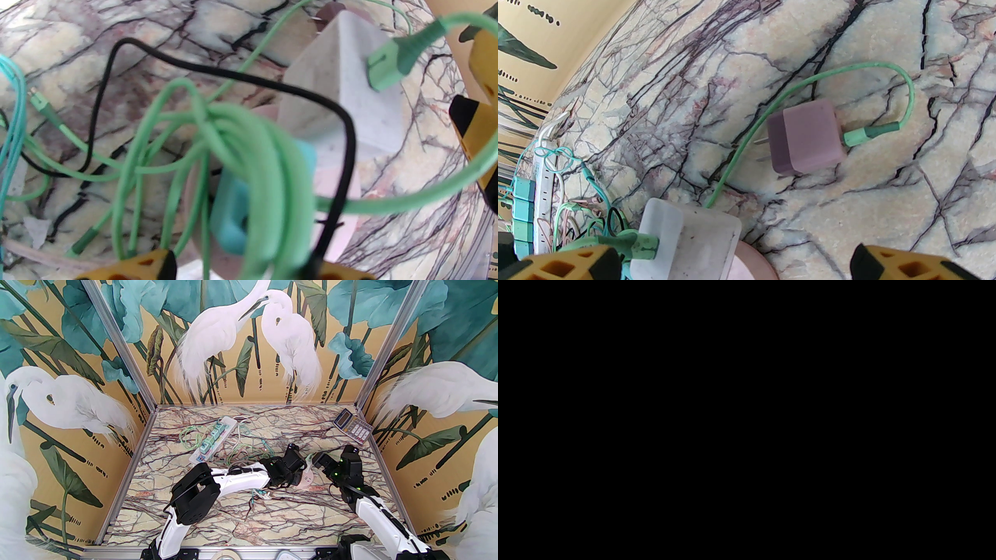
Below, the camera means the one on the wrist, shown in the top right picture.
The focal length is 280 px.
Query: Should the TCP slide left or right to align with the white cube plug @ 686,245? Use a full sentence.
Result: The lateral correction needed for the white cube plug @ 686,245 is to the left.
Query: How much more must the gripper move forward for its fingers to be level with the white cube plug @ 686,245? (Unit: centimeters) Use a full sentence.
Result: Along the gripper's pointing direction, the white cube plug @ 686,245 lies ahead of the fingertips by 2.6 cm.
Query: Give the depth of the loose purple adapter @ 805,138 relative to the camera. (Unit: centimeters) Use a full sentence.
Result: From where the picture was taken, the loose purple adapter @ 805,138 is about 16.8 cm away.
Query: In the gripper frame, how far must I translate up or down so I'm aligned with the white cube plug @ 686,245? (Unit: centimeters) Use a full sentence.
Result: The end-effector-frame vertical offset from the gripper line to the white cube plug @ 686,245 comes out to 3.9 cm down.
